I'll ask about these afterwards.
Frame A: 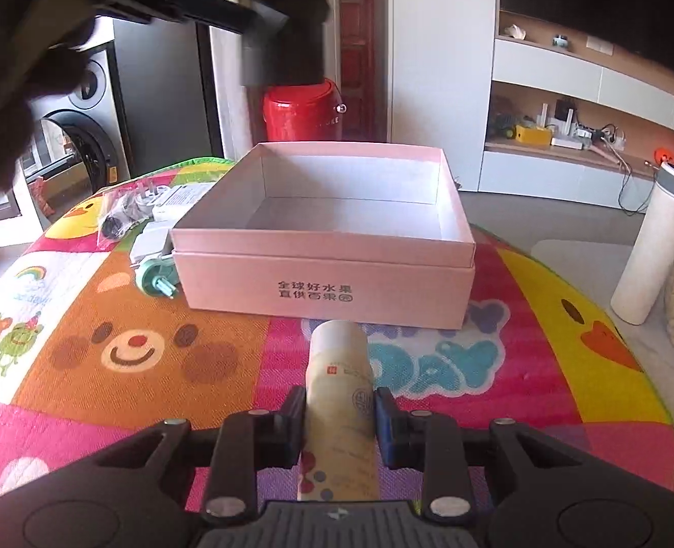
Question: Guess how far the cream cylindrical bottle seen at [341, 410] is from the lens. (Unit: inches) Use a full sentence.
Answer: The camera depth at the cream cylindrical bottle seen at [341, 410] is 4.3 in.

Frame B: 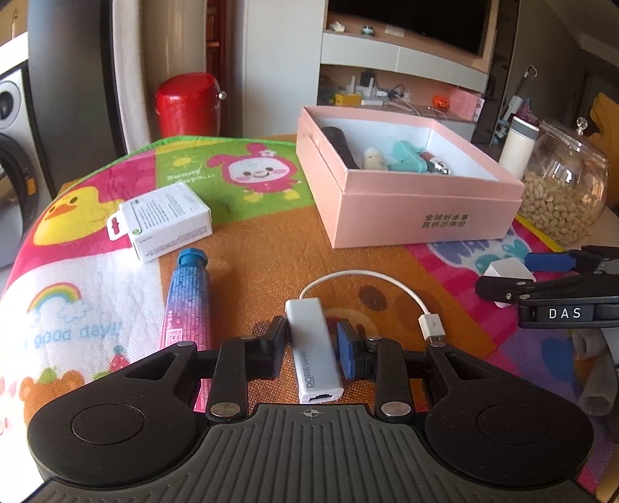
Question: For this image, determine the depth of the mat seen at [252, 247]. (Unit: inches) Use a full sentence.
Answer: In camera coordinates, the mat seen at [252, 247] has a depth of 8.9 in.

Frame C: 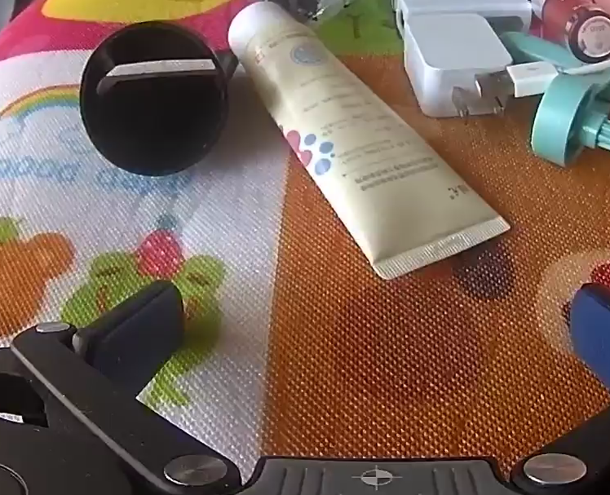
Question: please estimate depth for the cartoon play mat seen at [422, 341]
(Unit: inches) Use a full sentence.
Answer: Measured from the camera, the cartoon play mat seen at [422, 341] is 6.1 in away.

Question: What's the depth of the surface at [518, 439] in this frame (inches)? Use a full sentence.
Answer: The z-distance from the camera to the surface at [518, 439] is 5.2 in.

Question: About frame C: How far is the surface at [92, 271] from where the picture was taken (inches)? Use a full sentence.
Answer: The distance from the camera to the surface at [92, 271] is 6.8 in.

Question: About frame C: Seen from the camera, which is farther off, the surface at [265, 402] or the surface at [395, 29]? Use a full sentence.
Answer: In terms of distance to the camera, between the surface at [265, 402] and the surface at [395, 29] the larger belongs to the surface at [395, 29].

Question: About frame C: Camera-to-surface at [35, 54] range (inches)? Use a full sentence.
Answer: From the lens, the surface at [35, 54] is about 10.4 in away.

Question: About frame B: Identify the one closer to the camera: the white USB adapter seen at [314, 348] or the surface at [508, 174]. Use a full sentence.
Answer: When the white USB adapter seen at [314, 348] and the surface at [508, 174] are compared by distance to the camera, the closer is the white USB adapter seen at [314, 348].

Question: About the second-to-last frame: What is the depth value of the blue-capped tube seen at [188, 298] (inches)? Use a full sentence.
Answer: The blue-capped tube seen at [188, 298] is at a depth of 6.3 in.

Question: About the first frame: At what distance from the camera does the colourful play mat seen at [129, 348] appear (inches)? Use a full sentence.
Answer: The camera's distance to the colourful play mat seen at [129, 348] comes out to 9.6 in.

